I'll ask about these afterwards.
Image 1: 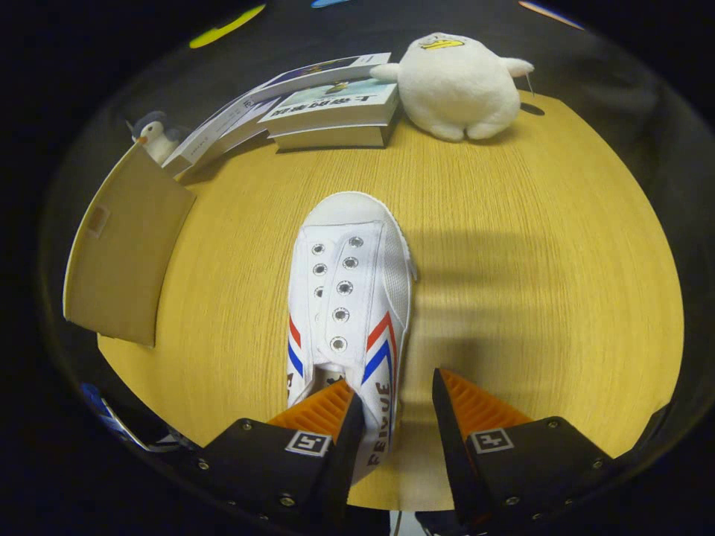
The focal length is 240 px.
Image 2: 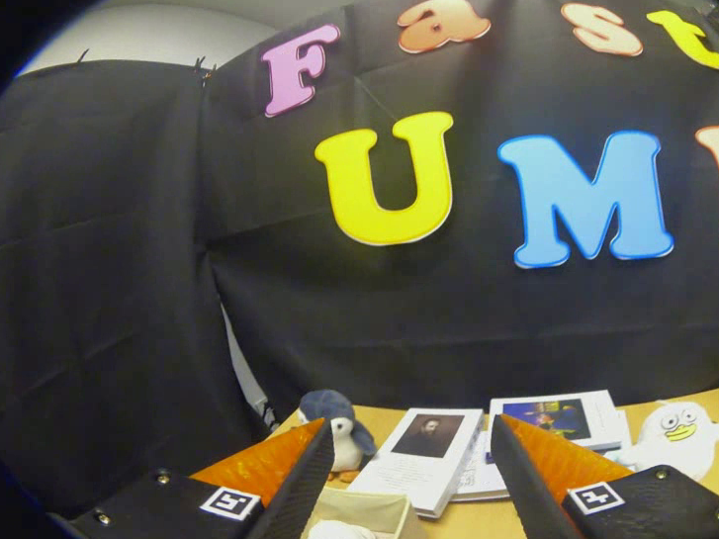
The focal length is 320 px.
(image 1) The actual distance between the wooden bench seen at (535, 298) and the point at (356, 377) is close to 6.3 inches.
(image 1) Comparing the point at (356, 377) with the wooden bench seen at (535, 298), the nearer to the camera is the point at (356, 377).
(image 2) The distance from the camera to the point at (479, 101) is 23.1 inches.
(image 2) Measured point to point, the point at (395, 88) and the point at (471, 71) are 7.4 inches apart.
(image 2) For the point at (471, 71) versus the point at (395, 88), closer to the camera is the point at (471, 71).
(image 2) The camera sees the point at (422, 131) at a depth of 25.7 inches.
